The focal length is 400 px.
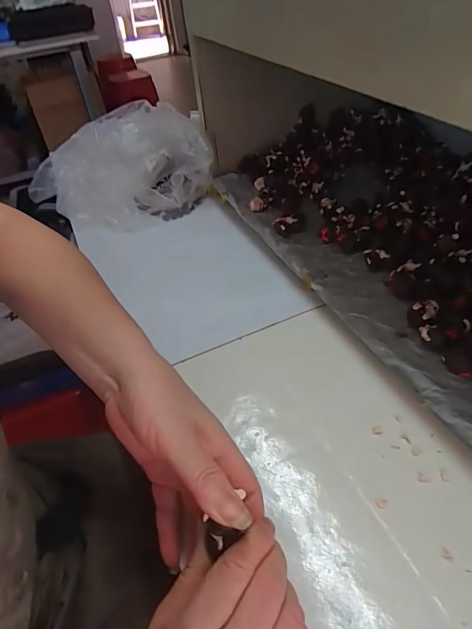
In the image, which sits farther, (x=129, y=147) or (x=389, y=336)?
(x=129, y=147)

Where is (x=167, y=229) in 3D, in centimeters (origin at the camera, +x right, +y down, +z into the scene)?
(-10.0, -12.5, 58.9)

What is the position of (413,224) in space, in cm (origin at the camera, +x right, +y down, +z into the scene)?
(21.5, -11.0, 48.9)

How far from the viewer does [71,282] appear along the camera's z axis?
1.039ft

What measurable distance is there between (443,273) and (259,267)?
0.202m

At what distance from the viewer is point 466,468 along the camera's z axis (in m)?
0.298

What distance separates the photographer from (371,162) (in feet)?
2.078

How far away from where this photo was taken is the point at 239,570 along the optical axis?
213 millimetres

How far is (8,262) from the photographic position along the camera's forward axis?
0.337 m

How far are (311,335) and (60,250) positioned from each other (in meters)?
0.245

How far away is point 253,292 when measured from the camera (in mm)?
465

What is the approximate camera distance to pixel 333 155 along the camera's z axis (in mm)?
656

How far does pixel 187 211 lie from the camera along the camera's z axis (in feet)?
2.020

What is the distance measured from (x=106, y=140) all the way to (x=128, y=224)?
0.126 m

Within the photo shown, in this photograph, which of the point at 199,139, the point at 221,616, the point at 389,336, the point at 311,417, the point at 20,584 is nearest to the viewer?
the point at 221,616

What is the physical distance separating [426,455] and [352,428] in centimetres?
5.7

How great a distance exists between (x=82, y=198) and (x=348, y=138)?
16.51 inches

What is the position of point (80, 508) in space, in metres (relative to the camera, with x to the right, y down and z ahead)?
(-0.155, 0.193, 0.399)

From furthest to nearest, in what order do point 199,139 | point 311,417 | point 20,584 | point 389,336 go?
point 199,139
point 389,336
point 311,417
point 20,584

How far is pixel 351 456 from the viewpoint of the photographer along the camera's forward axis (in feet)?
1.033

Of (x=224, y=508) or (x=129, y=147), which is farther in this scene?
(x=129, y=147)

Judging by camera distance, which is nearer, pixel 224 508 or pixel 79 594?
pixel 224 508

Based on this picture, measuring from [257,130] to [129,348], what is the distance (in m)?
0.661
